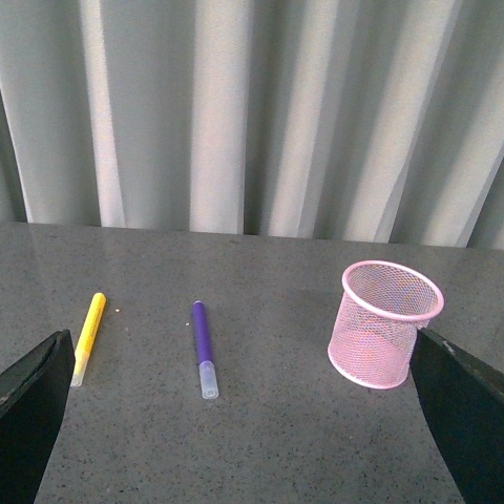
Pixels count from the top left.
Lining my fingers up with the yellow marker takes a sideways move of 126 mm to the left.
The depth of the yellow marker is 445 mm.
